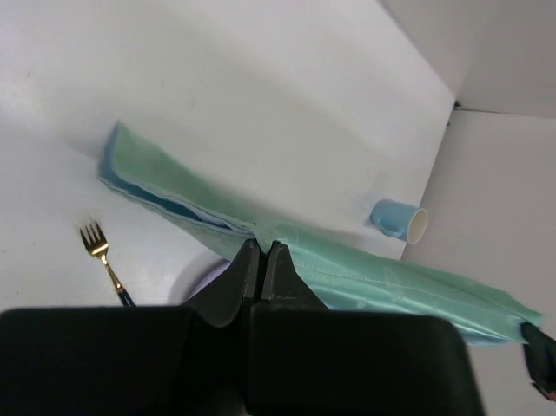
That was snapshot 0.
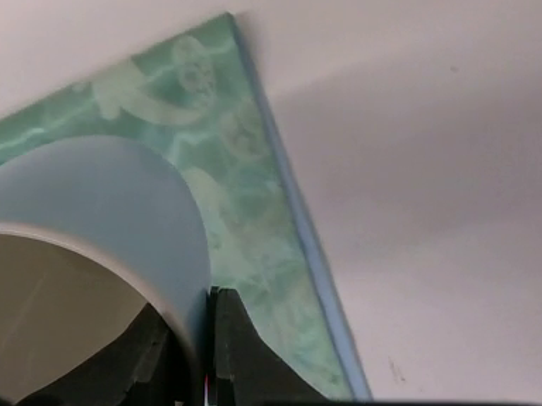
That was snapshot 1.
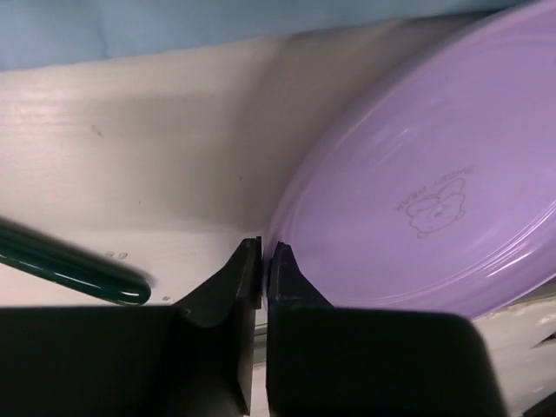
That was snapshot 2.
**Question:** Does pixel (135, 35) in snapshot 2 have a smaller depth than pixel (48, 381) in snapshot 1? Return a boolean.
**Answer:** True

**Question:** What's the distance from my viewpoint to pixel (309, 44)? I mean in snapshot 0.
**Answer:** 0.542m.

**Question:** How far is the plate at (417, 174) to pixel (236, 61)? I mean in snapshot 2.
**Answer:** 0.093m.

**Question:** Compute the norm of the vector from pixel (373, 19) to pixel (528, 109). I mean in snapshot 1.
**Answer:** 0.094m.

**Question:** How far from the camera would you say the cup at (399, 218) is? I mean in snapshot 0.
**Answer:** 0.731m.

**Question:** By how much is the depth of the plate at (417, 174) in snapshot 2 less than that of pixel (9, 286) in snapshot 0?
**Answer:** 0.212m.

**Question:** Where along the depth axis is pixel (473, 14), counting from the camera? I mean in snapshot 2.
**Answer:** 0.109m.

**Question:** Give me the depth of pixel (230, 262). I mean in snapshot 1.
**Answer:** 0.328m.

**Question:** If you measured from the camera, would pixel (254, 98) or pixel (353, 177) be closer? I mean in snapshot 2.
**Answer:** Pixel (254, 98).

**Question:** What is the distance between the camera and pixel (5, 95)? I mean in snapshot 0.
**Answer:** 0.320m.

